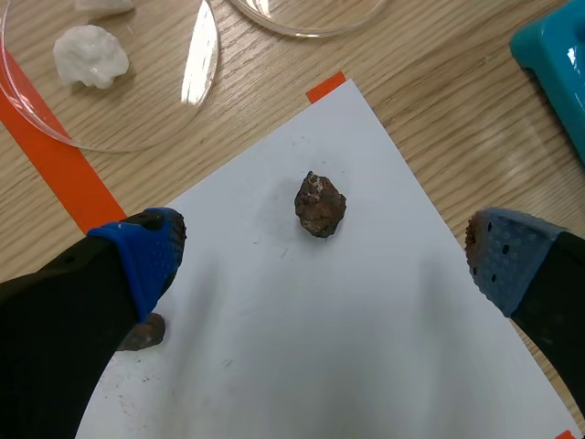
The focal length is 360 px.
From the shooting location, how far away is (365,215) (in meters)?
0.165

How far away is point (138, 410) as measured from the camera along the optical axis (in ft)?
0.534

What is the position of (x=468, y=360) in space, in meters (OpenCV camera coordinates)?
(0.083, 0.065, 0.172)

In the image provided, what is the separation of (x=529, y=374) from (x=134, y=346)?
0.184m

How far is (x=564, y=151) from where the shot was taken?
17.1 cm

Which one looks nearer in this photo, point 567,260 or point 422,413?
point 567,260

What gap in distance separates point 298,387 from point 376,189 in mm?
99

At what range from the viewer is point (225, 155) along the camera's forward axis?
0.160m

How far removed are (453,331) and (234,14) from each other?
6.99 inches

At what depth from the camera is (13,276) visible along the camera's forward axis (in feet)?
0.516

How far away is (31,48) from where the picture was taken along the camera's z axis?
15.3 centimetres

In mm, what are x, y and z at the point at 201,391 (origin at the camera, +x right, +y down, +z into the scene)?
(-43, 76, 164)

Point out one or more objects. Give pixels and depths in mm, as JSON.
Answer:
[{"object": "brown stone", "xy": [319, 204], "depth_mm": 143}, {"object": "white paper", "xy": [302, 347], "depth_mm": 166}]

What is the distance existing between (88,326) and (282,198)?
0.102 meters

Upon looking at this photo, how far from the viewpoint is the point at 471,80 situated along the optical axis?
0.545 ft

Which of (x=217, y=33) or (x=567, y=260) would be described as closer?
(x=567, y=260)

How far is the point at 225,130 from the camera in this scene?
0.525ft
